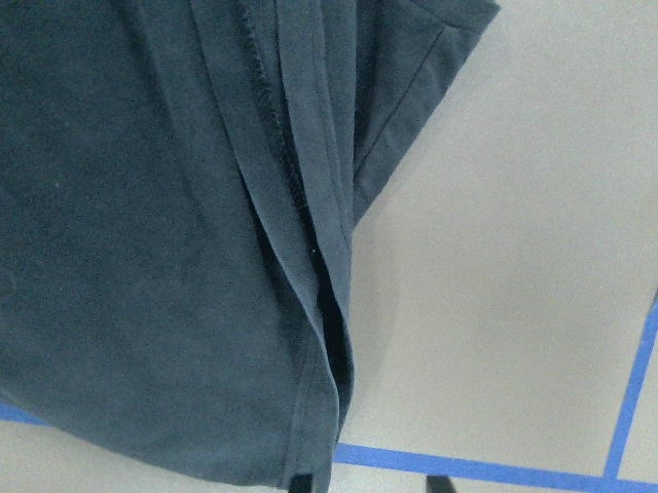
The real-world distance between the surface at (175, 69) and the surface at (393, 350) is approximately 162mm.
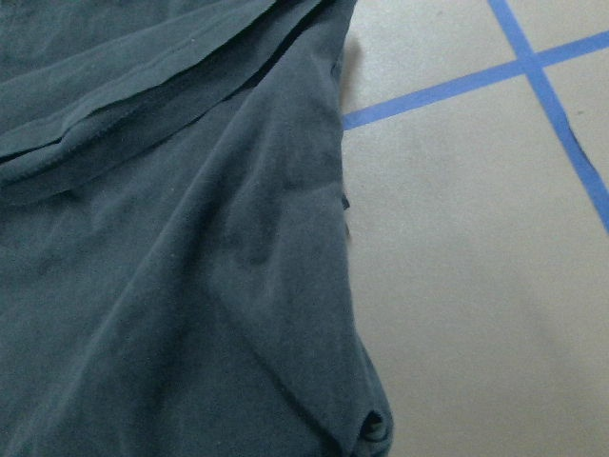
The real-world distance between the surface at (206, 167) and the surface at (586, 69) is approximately 215mm.
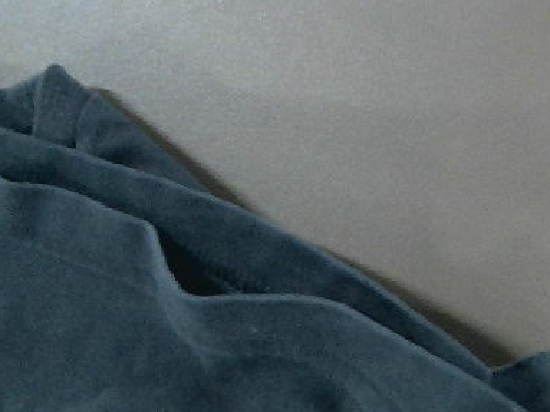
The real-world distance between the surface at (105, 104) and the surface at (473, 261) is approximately 122mm.
